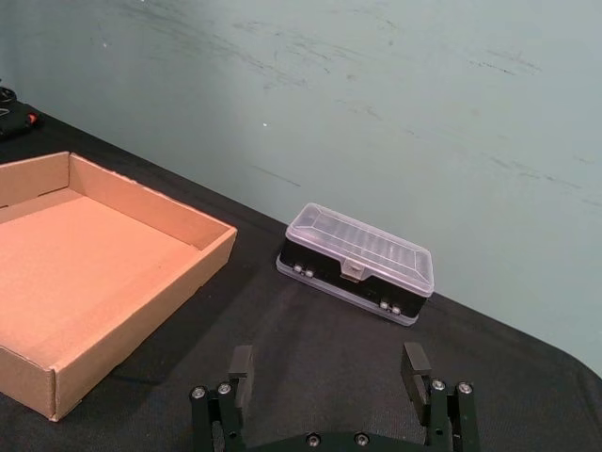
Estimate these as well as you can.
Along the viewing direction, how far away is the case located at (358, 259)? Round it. 14 inches
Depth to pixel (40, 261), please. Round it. 12 inches
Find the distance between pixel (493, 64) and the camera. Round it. 22 inches
